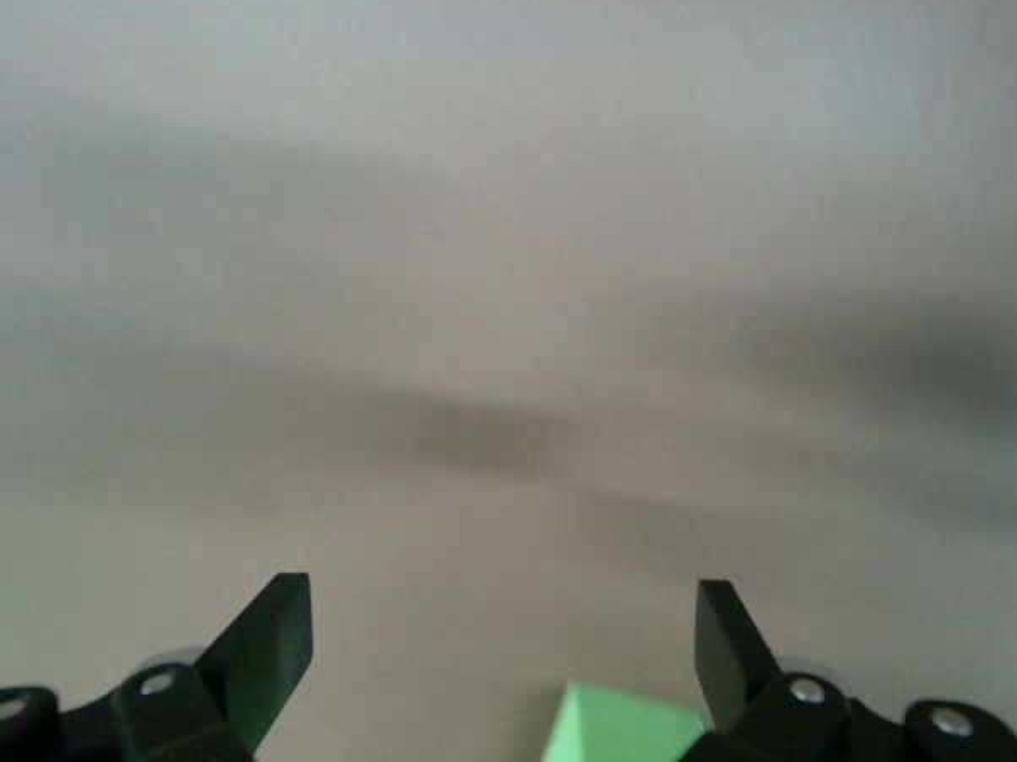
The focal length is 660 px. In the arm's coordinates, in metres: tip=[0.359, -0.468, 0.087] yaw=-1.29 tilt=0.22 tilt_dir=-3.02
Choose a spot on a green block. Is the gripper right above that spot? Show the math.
Green block: at (602, 723)
Where the gripper would land: (527, 448)
Error right in the picture ≈ 0.029 m
Error up in the picture ≈ -0.116 m
Picture right, in the arm's axes = (cos(yaw), sin(yaw)) = (cos(-1.29), sin(-1.29)) = (0.277, -0.961)
Picture up, in the arm's axes = (-sin(yaw), cos(yaw)) = (0.961, 0.277)
Move = error right * picture right + error up * picture up = 0.029 * (0.277, -0.961) + (-0.116) * (0.961, 0.277) = (-0.103, -0.060) m
Goal = tip + move = (0.359, -0.468) + (-0.103, -0.060) = (0.256, -0.528) m
Length of the move = sqrt((-0.103)^2 + (-0.060)^2) = 0.119 m
Lined up (within 0.02 m)? 0.119 >= 0.02, so no
